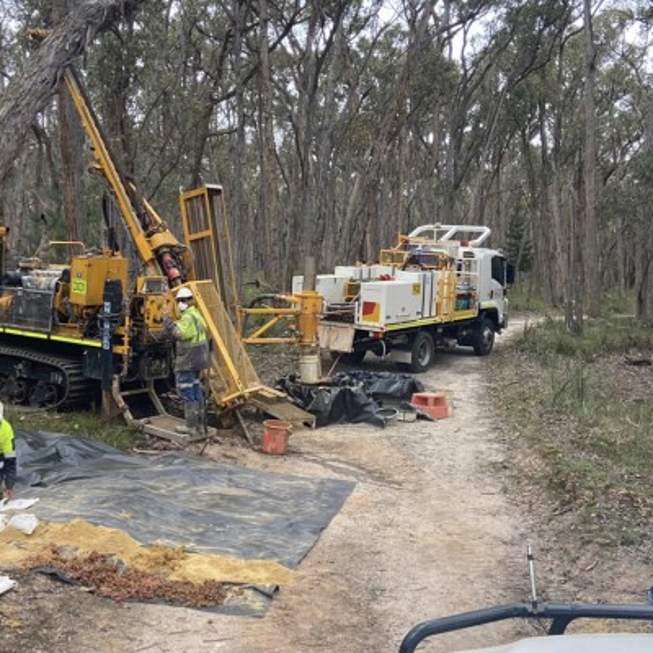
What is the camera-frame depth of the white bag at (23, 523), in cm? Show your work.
Edges: (7, 524), (39, 524)
Actual size across the view ≈ 25.8 cm
Size in pixels = 39 - 7 = 32 px
Focal length ≈ 880 px
Distance = focal length × actual size / size in pixels = 880 × 25.8 / 32 = 709.5 cm
